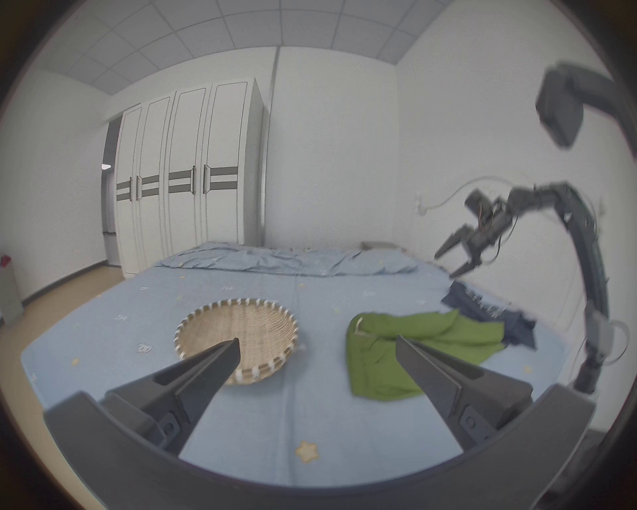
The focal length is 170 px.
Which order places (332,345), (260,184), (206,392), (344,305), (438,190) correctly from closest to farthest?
(206,392) < (332,345) < (344,305) < (438,190) < (260,184)

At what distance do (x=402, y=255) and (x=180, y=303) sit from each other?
1246mm

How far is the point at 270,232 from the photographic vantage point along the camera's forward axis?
6.177ft

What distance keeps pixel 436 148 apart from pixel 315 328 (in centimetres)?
163.4

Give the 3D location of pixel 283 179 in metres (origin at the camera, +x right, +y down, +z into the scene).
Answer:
(-0.365, -0.816, 1.752)

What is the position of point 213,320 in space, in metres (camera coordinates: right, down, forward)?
(-0.288, 0.180, 0.418)

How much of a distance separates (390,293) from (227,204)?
133.0 cm

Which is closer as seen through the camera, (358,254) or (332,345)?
(332,345)

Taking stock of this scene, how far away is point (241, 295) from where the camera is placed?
634 mm

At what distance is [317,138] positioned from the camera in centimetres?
167.0

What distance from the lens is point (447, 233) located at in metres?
1.078

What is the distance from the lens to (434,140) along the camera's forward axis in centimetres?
113.5

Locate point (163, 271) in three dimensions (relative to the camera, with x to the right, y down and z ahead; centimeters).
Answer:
(-86.2, 8.9, 76.0)

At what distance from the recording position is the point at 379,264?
0.992 meters

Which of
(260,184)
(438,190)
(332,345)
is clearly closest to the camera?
(332,345)

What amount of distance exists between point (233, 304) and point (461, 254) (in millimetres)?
1318

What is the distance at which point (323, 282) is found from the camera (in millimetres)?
809

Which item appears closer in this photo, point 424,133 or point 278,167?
point 424,133

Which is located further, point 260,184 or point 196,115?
point 260,184

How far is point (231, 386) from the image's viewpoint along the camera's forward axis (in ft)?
0.876

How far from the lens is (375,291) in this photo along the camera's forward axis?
0.748m

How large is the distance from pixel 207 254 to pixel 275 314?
773 millimetres

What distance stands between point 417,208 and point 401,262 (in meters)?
0.740
